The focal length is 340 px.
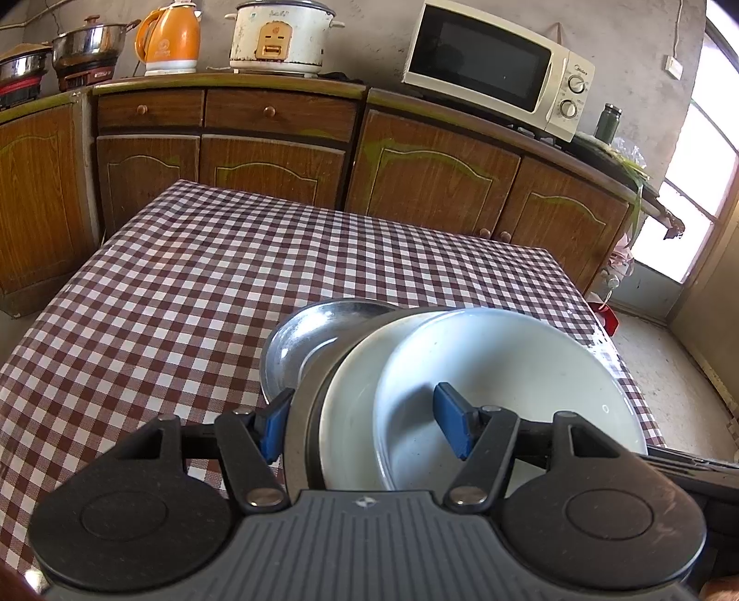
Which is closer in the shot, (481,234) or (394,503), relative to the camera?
(394,503)

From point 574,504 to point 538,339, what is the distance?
10.7 cm

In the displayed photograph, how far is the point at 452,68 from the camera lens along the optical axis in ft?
2.028

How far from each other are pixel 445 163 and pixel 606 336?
1.614 feet

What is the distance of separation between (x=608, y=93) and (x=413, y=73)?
35.39 inches

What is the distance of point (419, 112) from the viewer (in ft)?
2.053

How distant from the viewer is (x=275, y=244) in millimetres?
506

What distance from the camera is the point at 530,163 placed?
0.673 m

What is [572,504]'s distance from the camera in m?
0.052

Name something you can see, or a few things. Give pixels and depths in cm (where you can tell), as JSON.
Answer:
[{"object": "checked desk", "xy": [185, 287], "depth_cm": 39.1}, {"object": "white bowl", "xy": [499, 370], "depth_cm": 15.2}, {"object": "white plate", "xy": [347, 416], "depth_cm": 9.7}, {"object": "metal plate", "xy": [296, 444]}]

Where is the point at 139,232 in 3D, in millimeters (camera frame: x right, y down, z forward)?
(-359, -125, 441)

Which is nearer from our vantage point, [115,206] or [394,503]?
[394,503]

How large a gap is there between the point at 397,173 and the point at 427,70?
0.866 ft

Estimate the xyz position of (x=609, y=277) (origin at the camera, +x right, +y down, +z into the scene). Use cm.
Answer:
(68.6, -10.0, 79.7)

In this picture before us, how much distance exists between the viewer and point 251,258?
18.40 inches

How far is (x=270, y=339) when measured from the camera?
12.83 inches

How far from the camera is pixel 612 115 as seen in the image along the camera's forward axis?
722 millimetres
